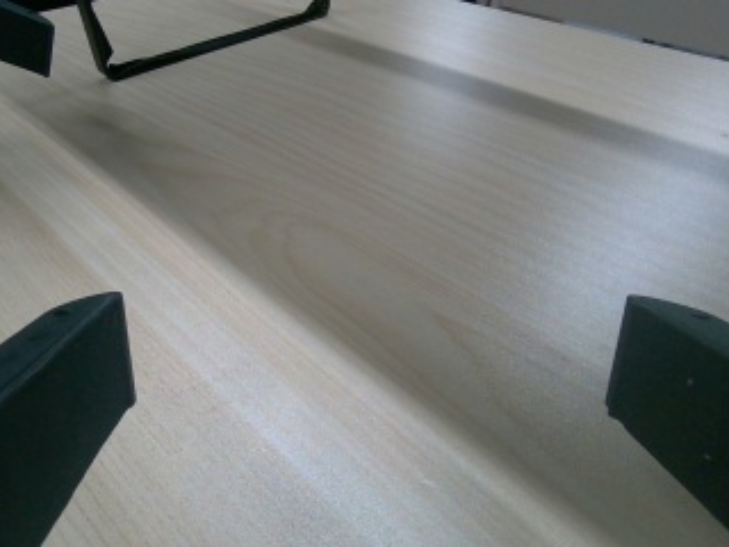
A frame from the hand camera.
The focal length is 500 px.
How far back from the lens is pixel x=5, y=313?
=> approximately 0.135 m
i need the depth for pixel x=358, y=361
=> approximately 0.134 m
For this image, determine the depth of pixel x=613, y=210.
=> approximately 0.193 m
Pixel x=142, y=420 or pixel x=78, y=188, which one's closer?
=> pixel x=142, y=420
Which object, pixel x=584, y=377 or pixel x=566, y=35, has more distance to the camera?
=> pixel x=566, y=35
